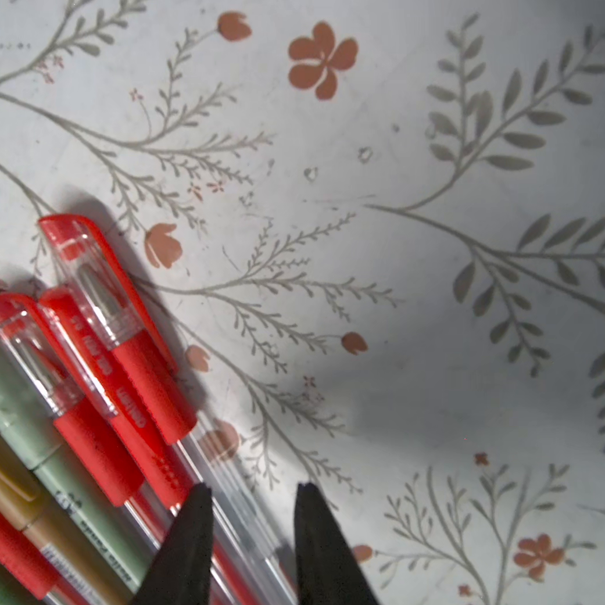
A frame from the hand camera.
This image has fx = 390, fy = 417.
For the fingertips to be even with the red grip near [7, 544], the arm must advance 0.7cm.
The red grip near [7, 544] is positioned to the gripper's left.
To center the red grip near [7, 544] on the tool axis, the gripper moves 7.4cm to the left and 2.6cm down.
